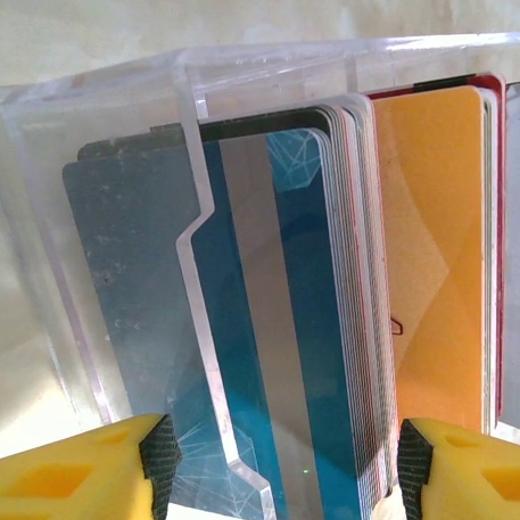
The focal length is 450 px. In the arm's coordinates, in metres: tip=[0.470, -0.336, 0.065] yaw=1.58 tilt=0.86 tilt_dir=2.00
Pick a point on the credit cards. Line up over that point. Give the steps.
Credit cards: pixel (303, 316)
Spot straight below the gripper: (287, 438)
Gap right in the image ≈ -0.006 m, after correcting for the viewing angle (in raw pixels, the point is right of the landing spot)
Gap up in the image ≈ 0.029 m
Image right, in the arm's axes = (cos(yaw), sin(yaw)) = (cos(1.58), sin(1.58)) = (-0.009, 1.000)
Image up, in the arm's axes = (-sin(yaw), cos(yaw)) = (-1.000, -0.009)
Move = gap right × image right + gap up × image up = -0.006 × (-0.009, 1.000) + 0.029 × (-1.000, -0.009) = (-0.029, -0.006) m
Goal = tip + move = (0.470, -0.336) + (-0.029, -0.006) = (0.441, -0.342) m
Distance to move = √((-0.029)² + (-0.006)²) = 0.030 m
Lined up already (within 0.02 m)? 0.030 ≥ 0.02, so no
